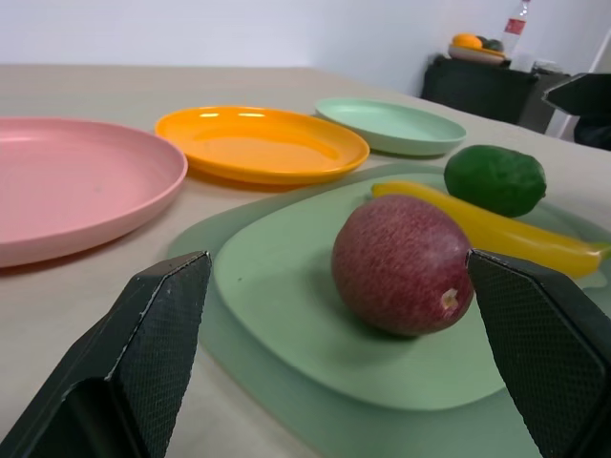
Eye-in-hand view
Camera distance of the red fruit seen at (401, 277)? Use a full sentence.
The red fruit seen at (401, 277) appears at a camera distance of 13.7 cm.
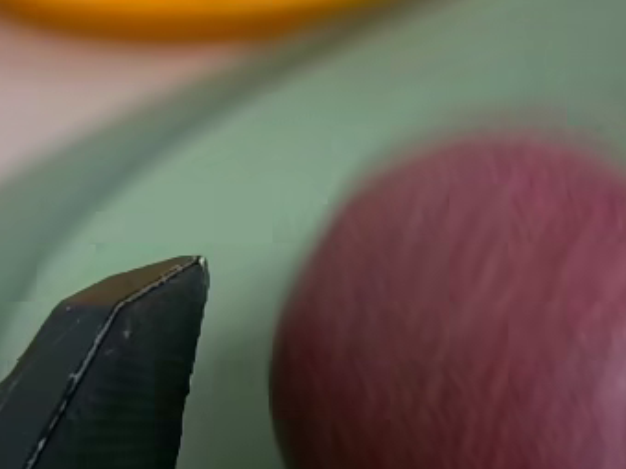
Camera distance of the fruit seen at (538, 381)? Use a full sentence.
The fruit seen at (538, 381) appears at a camera distance of 6.2 cm.
